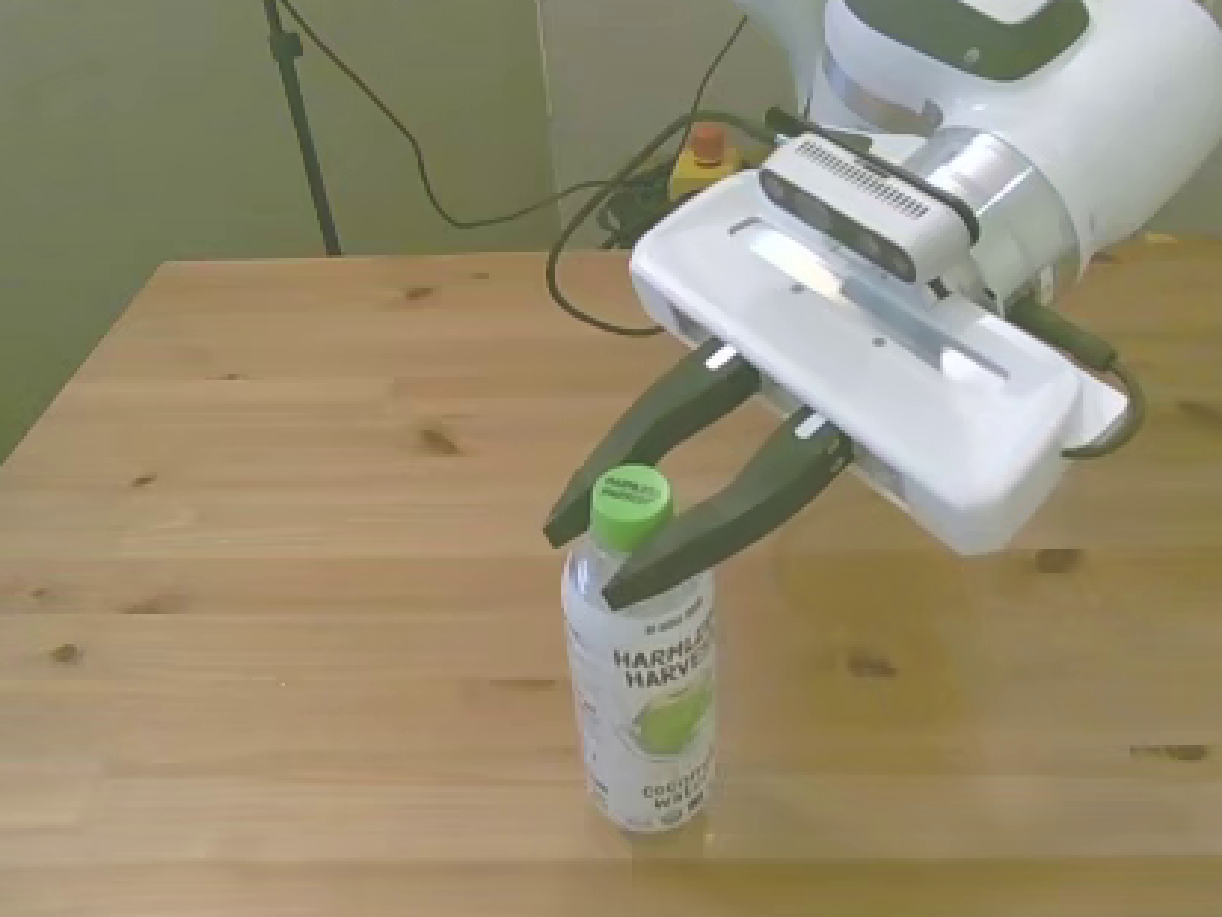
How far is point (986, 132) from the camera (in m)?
0.46
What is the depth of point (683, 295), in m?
0.48
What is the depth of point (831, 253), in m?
0.47
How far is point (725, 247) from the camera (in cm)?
48.9
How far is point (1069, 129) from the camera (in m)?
0.46
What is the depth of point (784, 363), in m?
0.44
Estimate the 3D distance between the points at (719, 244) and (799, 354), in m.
0.07
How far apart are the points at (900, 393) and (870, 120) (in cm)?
15.9
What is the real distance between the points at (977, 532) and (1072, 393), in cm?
5.9
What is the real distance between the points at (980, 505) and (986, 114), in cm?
17.1
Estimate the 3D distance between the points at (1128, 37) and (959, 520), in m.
0.22
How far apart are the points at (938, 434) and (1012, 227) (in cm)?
9.3
